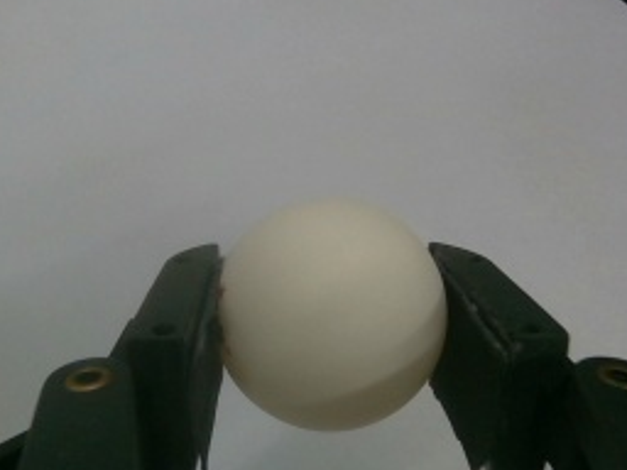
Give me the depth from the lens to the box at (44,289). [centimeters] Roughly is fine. Not in the image.
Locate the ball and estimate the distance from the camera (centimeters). (331,329), 7 centimetres
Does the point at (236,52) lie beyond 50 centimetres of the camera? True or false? False.
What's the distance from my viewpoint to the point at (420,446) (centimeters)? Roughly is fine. 20 centimetres.
